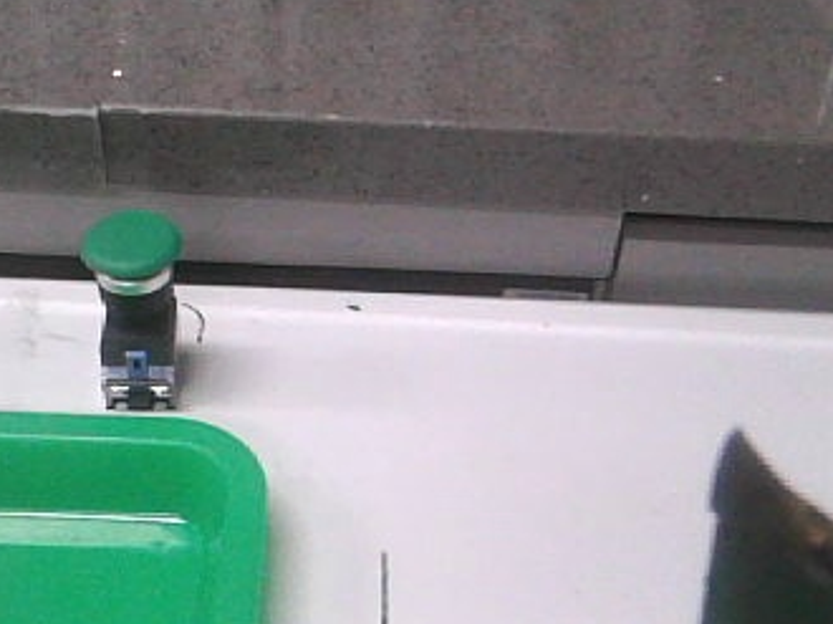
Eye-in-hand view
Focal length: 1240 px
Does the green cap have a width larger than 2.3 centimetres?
yep

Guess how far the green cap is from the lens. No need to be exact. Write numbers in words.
forty-eight centimetres

